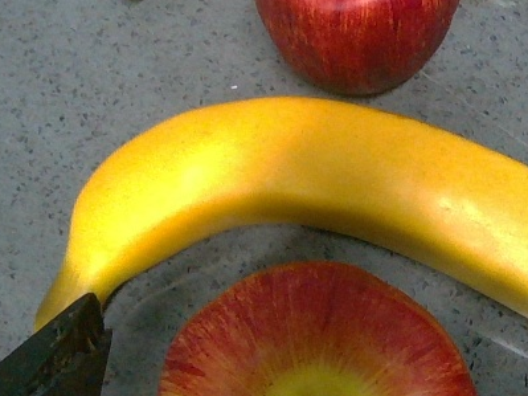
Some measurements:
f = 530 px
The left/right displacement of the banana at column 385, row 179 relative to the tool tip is 24mm to the right.
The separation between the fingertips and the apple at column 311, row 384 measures 15mm.
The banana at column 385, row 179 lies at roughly 145mm from the camera.
